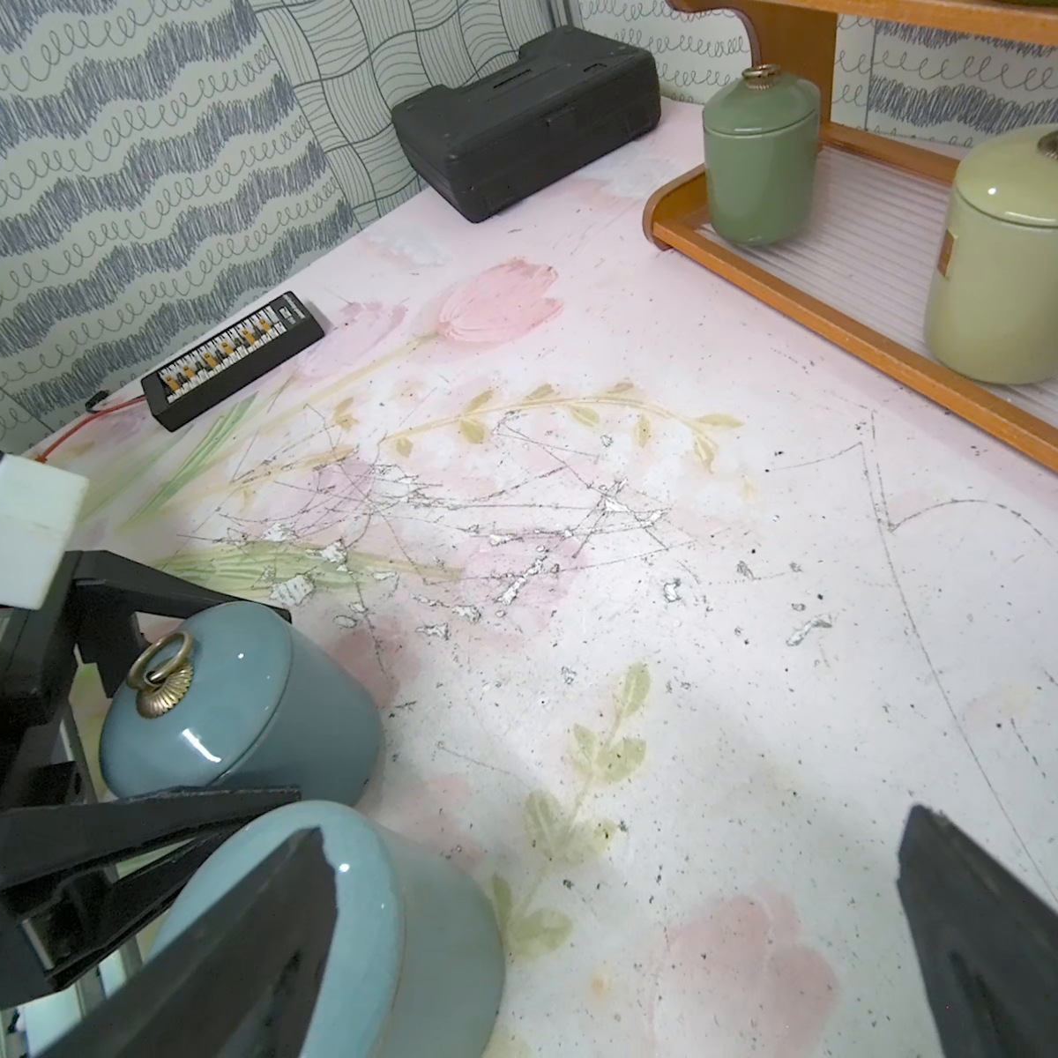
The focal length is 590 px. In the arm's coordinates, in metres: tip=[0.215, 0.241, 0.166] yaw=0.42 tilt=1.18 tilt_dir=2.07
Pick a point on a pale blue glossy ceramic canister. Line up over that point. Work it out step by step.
Pale blue glossy ceramic canister: at (271, 718)
Where the gripper would land: (692, 969)
Offset right in the picture ≈ -0.142 m
Offset up in the picture ≈ 0.064 m
Picture right, in the arm's axes = (cos(yaw), sin(yaw)) = (cos(0.42), sin(0.42)) = (0.913, 0.408)
Picture up, in the arm's axes = (-sin(yaw), cos(yaw)) = (-0.408, 0.913)
Move = offset right × picture right + offset up × picture up = -0.142 × (0.913, 0.408) + 0.064 × (-0.408, 0.913) = (-0.156, 0.000) m
Target = tip + move = (0.215, 0.241) + (-0.156, 0.000) = (0.059, 0.241) m
Length of the move = √((-0.156)² + 0.000²) = 0.156 m
Lined up to begin with (within 0.02 m)? 0.156 ≥ 0.02, so no
